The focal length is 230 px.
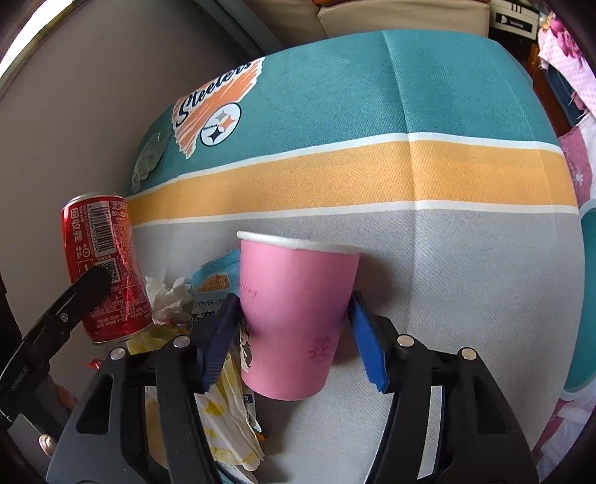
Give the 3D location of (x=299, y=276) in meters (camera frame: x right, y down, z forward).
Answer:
(0.002, 0.015, 0.091)

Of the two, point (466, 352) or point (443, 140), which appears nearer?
point (466, 352)

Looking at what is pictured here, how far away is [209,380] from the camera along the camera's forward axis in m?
0.07

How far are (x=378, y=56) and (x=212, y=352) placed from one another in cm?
26.0

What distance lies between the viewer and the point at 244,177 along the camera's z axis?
197mm

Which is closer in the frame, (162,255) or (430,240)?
(430,240)

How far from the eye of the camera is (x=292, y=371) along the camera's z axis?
0.322 feet

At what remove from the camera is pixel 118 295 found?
0.10 m

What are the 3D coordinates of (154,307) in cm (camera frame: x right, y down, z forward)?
(-13.0, 6.2, 17.6)

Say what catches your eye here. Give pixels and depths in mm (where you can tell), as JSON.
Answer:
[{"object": "tablecloth", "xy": [466, 298], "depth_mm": 107}, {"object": "blue packet", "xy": [214, 283], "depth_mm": 157}, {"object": "can", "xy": [104, 261], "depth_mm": 101}, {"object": "teal bin", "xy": [589, 298]}, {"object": "pink paper cup", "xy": [298, 283], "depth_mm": 92}]

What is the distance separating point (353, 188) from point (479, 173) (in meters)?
0.09

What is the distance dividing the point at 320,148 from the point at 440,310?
0.470ft

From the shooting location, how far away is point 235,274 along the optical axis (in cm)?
15.3

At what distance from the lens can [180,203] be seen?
23.3 cm

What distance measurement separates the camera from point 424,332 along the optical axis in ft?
0.38

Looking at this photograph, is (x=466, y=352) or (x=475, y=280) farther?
(x=475, y=280)

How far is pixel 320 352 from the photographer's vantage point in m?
0.10

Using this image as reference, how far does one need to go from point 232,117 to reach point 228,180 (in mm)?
84
